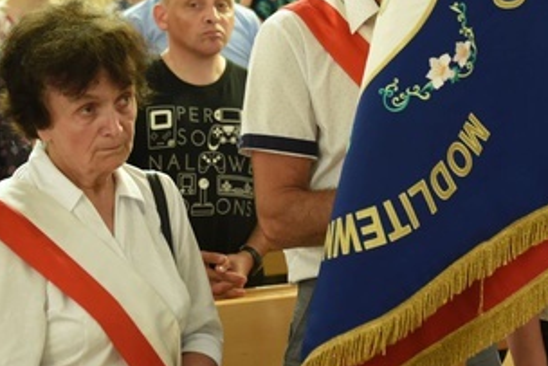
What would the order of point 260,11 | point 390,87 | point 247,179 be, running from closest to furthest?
point 390,87 → point 247,179 → point 260,11

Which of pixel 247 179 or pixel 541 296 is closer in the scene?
pixel 541 296

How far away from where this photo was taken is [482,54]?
206cm

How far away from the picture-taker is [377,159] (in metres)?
2.11

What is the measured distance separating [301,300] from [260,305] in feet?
1.65

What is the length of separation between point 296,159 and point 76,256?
1.73 feet

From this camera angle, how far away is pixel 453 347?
2.21 meters

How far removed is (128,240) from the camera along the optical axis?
91.9 inches

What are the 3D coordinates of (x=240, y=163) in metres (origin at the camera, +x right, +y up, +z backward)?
(-0.08, 0.05, -3.53)

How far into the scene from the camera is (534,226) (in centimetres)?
204

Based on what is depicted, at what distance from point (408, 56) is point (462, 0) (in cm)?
12

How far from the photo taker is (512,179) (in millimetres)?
2063

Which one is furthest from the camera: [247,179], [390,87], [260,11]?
[260,11]

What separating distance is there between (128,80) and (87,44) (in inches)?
3.7

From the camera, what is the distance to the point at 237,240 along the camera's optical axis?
3.47 metres

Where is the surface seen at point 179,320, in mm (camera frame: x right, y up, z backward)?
(-158, -230, -2380)

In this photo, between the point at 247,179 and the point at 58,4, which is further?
the point at 247,179

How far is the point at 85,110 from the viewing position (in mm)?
2282

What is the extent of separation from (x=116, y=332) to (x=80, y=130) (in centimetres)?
33

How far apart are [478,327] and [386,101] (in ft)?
1.27

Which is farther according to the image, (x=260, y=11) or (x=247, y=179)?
(x=260, y=11)

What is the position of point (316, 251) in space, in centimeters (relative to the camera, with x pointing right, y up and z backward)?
(8, -13, -266)

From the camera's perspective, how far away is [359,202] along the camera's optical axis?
2.12m
